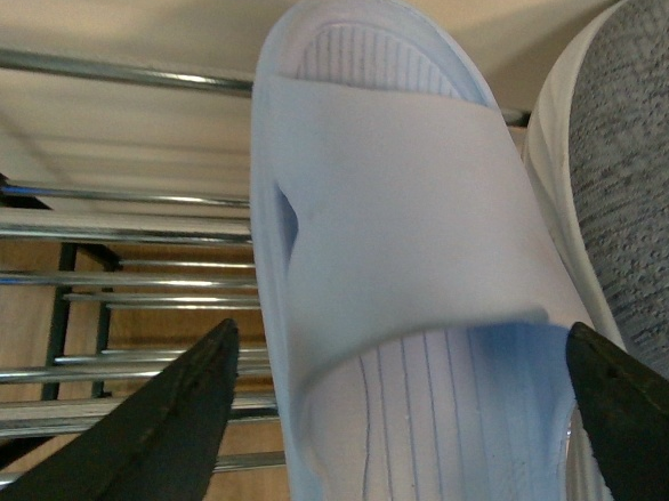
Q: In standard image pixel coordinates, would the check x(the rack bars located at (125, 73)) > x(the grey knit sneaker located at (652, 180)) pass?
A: No.
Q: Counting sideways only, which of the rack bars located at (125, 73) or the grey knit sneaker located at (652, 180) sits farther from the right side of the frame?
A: The rack bars.
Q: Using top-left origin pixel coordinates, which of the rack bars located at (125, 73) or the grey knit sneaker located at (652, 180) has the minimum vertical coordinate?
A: The rack bars.
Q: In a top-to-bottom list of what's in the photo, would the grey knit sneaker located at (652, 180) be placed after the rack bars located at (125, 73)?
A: Yes.
